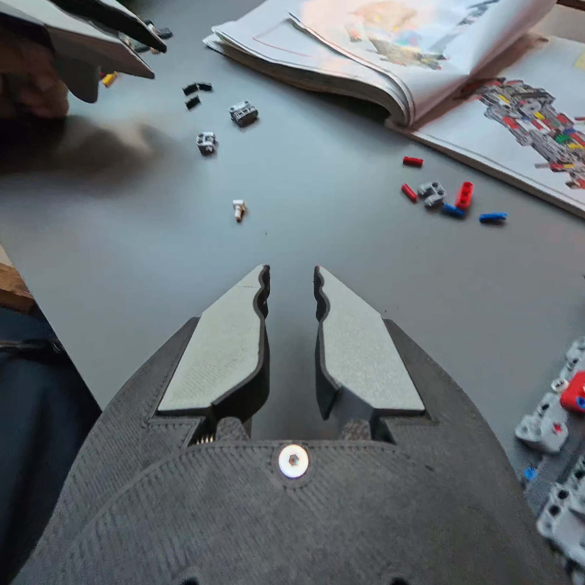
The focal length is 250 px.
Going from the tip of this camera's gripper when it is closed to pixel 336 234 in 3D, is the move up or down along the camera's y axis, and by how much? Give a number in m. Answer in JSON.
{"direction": "up", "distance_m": 0.030}

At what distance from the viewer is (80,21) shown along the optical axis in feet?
0.591

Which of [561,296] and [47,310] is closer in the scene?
[561,296]

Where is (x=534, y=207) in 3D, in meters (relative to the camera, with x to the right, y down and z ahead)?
(0.179, -0.063, 0.182)

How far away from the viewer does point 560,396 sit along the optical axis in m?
0.126

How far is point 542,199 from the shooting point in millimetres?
183

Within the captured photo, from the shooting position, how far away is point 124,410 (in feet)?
0.205

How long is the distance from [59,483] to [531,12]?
20.31 inches

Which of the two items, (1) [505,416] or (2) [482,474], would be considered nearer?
(2) [482,474]

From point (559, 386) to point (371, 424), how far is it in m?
0.143

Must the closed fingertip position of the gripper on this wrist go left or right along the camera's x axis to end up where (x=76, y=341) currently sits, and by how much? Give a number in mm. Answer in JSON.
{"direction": "left", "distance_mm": 152}

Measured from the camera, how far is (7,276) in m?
0.817

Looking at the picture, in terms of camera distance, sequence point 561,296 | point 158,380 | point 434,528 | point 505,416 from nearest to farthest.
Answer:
point 434,528 → point 158,380 → point 505,416 → point 561,296

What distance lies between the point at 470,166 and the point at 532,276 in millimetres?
101

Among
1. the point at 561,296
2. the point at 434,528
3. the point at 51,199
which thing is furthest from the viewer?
the point at 51,199

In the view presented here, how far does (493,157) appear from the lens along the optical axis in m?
0.195

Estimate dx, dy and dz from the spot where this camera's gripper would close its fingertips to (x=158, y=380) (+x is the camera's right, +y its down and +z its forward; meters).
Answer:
(-0.038, 0.039, -0.083)

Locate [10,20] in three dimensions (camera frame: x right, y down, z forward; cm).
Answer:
(-18.6, -17.9, 16.1)

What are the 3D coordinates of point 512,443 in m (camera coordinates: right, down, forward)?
(0.117, 0.080, 0.131)

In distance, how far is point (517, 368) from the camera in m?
0.144

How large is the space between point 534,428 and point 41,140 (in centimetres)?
46.6

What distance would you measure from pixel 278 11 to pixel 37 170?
1.086 ft

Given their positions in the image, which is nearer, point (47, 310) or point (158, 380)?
point (158, 380)

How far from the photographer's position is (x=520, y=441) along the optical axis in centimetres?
13.0

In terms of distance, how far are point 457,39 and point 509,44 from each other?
0.050m

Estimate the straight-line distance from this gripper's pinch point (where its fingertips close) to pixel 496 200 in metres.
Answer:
0.168

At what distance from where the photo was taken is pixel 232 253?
189 millimetres
